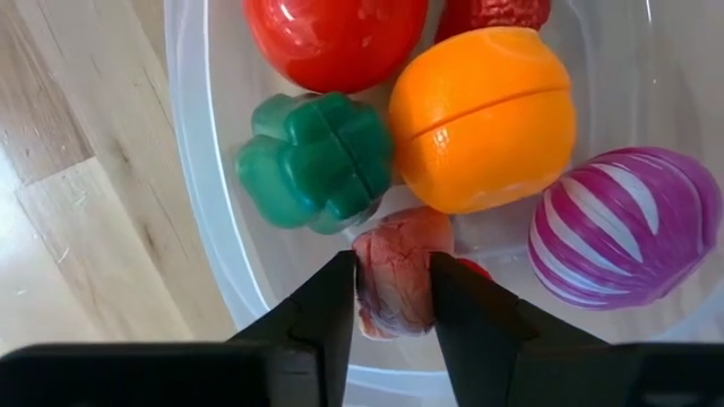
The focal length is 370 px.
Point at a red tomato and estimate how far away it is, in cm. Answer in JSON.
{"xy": [334, 33], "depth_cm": 9.3}
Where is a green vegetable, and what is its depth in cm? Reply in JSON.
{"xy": [317, 158], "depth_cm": 9.2}
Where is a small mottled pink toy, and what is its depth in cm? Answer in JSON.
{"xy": [394, 271], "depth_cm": 9.6}
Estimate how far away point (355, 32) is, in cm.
9.3
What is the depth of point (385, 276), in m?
0.096
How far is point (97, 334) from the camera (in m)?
0.173
